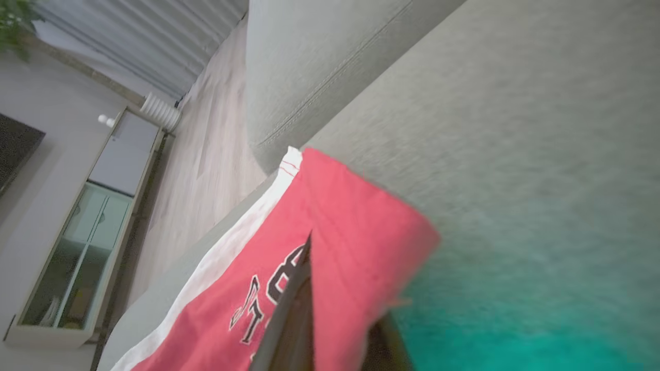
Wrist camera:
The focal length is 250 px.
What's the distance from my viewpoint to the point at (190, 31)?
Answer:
2.82 metres
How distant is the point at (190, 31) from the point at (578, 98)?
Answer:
3.75 metres
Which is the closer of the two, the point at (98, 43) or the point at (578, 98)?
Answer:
the point at (578, 98)
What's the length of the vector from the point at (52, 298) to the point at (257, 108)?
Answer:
1.96 metres
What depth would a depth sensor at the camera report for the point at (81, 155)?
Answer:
2.10 metres
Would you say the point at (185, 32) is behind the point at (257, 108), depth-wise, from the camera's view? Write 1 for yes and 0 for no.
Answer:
1
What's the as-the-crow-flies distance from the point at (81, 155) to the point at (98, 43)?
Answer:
1.57 metres
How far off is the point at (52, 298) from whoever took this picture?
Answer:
1.41 metres
